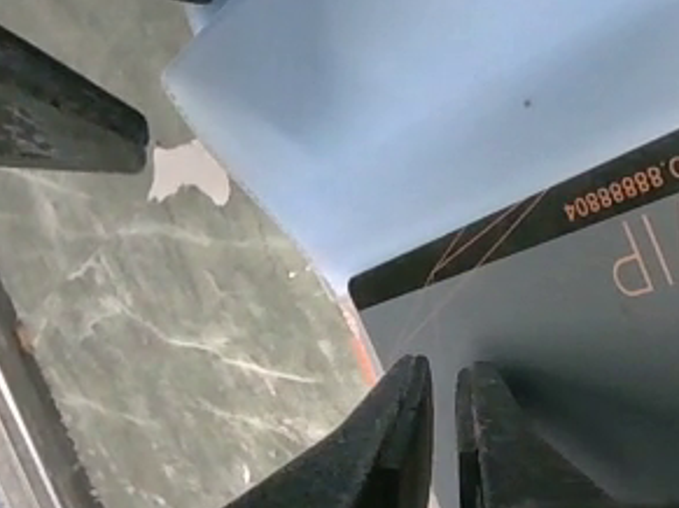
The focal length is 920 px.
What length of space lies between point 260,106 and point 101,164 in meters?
0.031

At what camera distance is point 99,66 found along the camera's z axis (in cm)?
22.7

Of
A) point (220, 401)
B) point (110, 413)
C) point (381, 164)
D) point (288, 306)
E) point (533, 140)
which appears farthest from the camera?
point (110, 413)

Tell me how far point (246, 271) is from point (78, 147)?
7.2 centimetres

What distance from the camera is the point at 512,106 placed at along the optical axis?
125 mm

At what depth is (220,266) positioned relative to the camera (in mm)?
212

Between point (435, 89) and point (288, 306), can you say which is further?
point (288, 306)

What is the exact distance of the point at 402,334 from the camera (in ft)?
0.520

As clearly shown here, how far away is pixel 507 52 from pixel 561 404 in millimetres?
53

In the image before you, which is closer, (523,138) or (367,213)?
(523,138)

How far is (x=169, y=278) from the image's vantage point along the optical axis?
0.755ft

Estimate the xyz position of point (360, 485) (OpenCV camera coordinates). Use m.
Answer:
(0.002, 0.023, 0.090)

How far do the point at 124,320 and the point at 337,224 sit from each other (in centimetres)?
10.9

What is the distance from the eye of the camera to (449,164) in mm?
137

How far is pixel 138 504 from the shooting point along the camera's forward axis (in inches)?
10.99

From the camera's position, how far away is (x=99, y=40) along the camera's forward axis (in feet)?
0.734

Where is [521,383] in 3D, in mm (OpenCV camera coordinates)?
(28, 20, 140)

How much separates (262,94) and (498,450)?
0.274ft

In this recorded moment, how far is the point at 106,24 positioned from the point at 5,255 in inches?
4.21

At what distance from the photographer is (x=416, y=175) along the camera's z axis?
14.3 cm

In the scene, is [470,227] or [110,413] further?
[110,413]

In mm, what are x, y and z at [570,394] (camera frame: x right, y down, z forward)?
(34, 21, 133)

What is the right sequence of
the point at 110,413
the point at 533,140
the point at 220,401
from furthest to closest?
the point at 110,413, the point at 220,401, the point at 533,140
